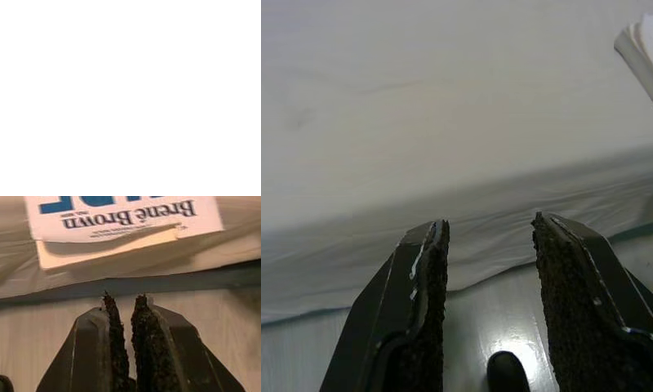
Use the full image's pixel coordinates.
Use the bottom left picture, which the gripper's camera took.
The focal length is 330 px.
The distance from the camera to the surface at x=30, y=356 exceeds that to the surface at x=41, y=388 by 23 inches.
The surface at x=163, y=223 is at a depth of 11 inches.
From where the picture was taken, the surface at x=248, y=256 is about 17 inches away.
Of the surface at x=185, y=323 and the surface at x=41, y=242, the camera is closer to the surface at x=185, y=323.
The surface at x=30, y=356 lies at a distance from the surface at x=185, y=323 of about 24 inches.
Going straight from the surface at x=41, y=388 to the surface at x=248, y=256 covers 15 inches.
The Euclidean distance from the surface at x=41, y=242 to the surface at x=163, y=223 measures 4 inches.
